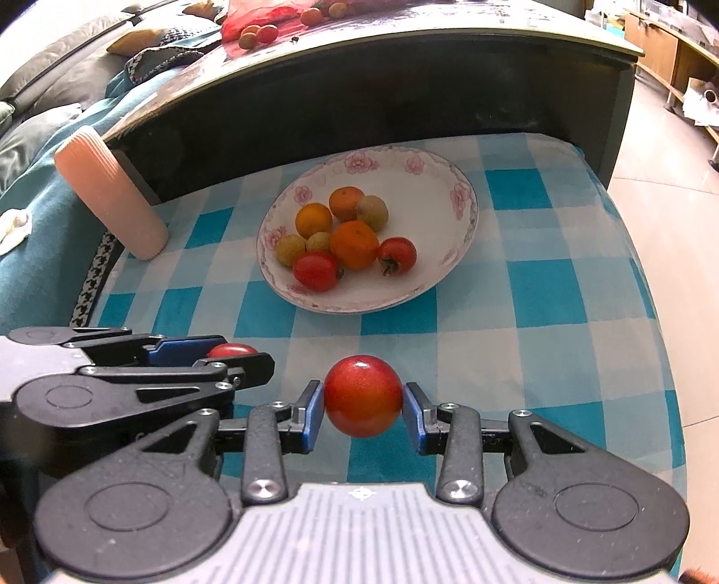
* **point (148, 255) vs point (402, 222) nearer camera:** Point (402, 222)
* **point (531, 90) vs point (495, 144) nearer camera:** Point (531, 90)
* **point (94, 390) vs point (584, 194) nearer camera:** Point (94, 390)
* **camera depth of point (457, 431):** 8.2 centimeters
